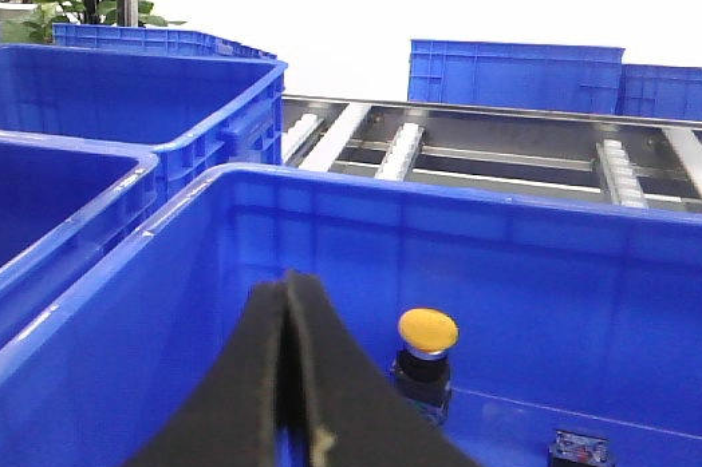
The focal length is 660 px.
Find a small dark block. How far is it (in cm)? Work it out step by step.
Position in the image: (582, 455)
Endpoints: (549, 456), (611, 456)
Apparent span = 611 - 549 = 62 px
True span ≈ 3.6 cm
Depth = focal length * true span / apparent span = 660 * 3.6 / 62 = 38.3 cm
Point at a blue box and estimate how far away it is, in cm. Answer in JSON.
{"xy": [251, 188], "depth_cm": 49.3}
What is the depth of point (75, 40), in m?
1.566
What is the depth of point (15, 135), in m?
0.553
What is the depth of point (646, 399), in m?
0.448
